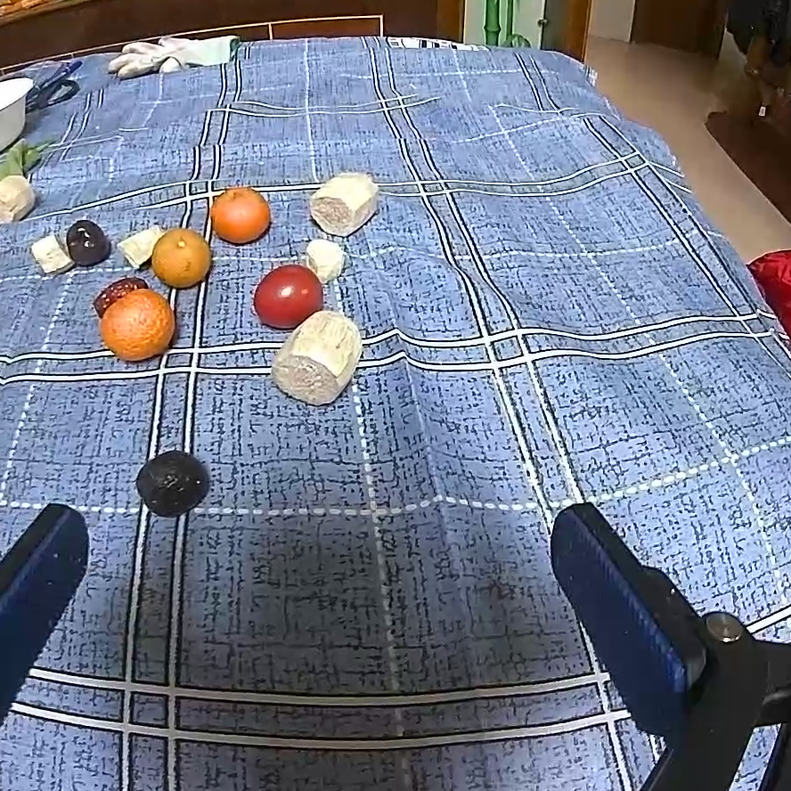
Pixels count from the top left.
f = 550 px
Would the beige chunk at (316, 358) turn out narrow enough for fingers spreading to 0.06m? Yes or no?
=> yes
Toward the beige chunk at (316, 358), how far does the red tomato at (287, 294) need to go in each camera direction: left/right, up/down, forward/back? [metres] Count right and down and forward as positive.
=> 0.013, 0.029, -0.037
